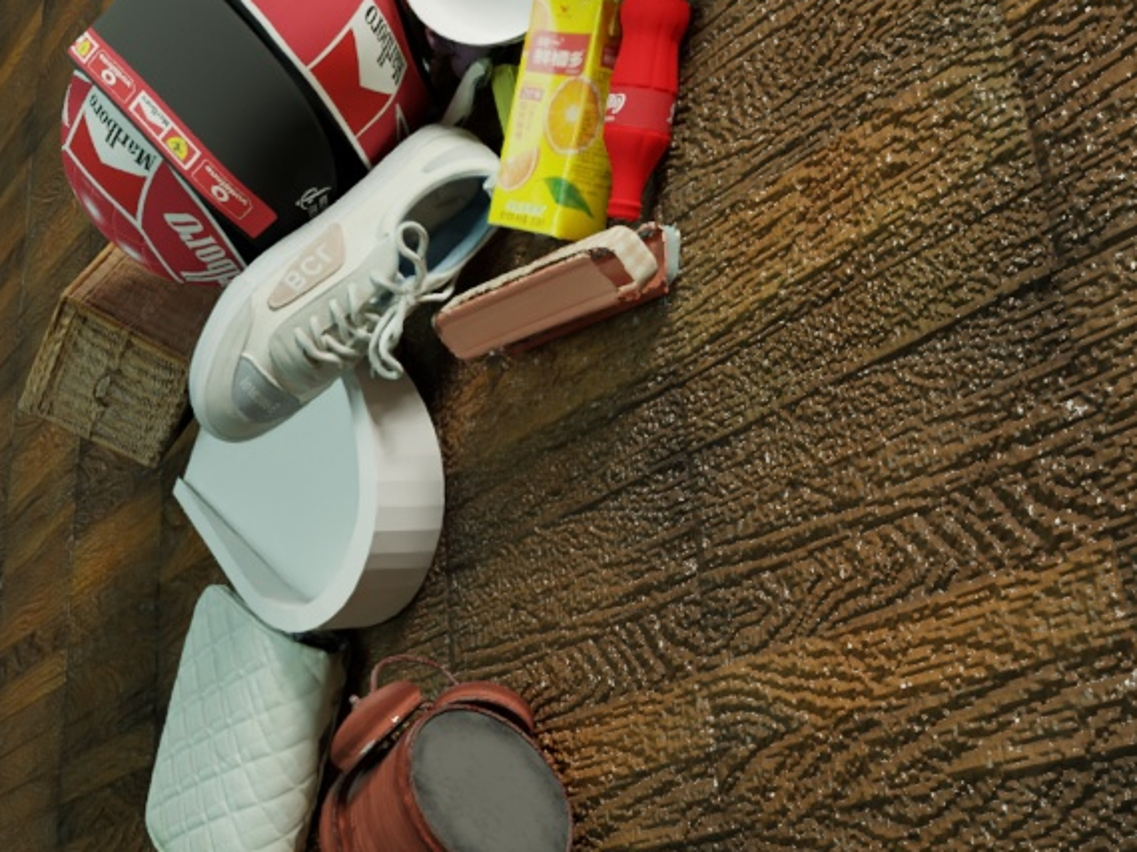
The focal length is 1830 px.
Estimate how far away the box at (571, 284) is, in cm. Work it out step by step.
Edges: (438, 337), (679, 243)
Real size parallel to the image plane ≈ 14.2 cm
Size in the image = √((679 - 438)² + (337 - 243)²) = 259 px
Distance = focal length × real size / size in the image = 1830 × 14.2 / 259 = 100.3 cm
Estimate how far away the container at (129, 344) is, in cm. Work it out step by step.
Edges: (152, 273), (84, 441)
Real size parallel to the image plane ≈ 13.5 cm
Size in the image = √((152 - 84)² + (441 - 273)²) = 181 px
Distance = focal length × real size / size in the image = 1830 × 13.5 / 181 = 136.5 cm
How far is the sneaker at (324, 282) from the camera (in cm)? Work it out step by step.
Edges: (193, 410), (498, 163)
Real size parallel to the image plane ≈ 23.3 cm
Size in the image = √((498 - 193)² + (410 - 163)²) = 392 px
Distance = focal length × real size / size in the image = 1830 × 23.3 / 392 = 108.8 cm
